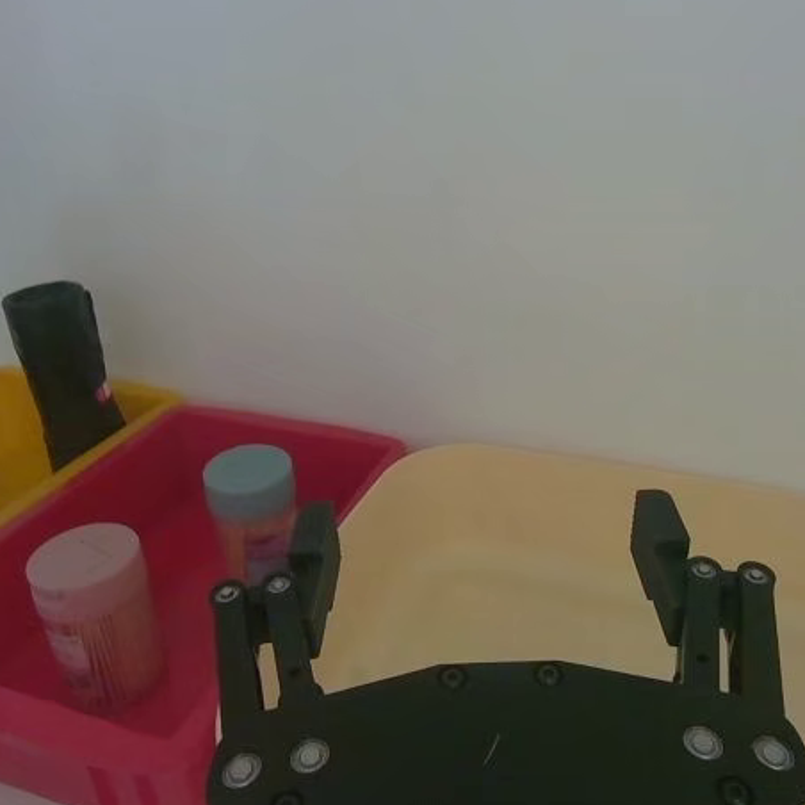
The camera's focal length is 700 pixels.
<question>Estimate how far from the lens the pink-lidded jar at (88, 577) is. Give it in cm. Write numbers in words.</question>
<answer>thirty-two centimetres</answer>
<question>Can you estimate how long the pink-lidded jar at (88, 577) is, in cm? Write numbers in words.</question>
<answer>nine centimetres</answer>
